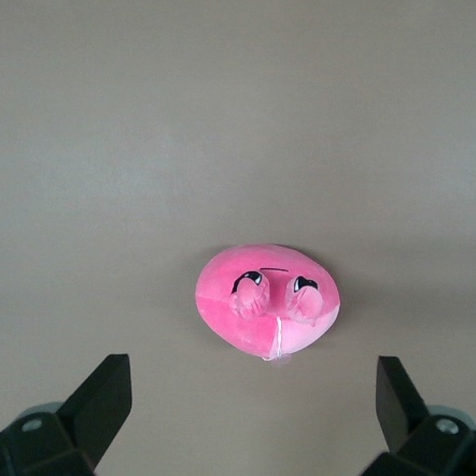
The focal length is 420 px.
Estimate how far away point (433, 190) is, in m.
0.626
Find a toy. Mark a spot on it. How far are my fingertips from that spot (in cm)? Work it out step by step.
Where the fingertips would meet: pixel (253, 381), depth ≈ 16.4 cm
Toy: pixel (266, 298), depth ≈ 49.0 cm
Ahead = object depth - fingertip depth = 49.0 - 16.4 = 32.6 cm
Right of the fingertips ≈ -0.6 cm
Down from the fingertips ≈ 2.6 cm
Total distance = √(ahead² + right² + down²) = √(32.6² + (-0.6)² + 2.6²) = 32.7 cm
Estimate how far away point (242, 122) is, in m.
0.619
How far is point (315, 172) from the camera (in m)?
0.624
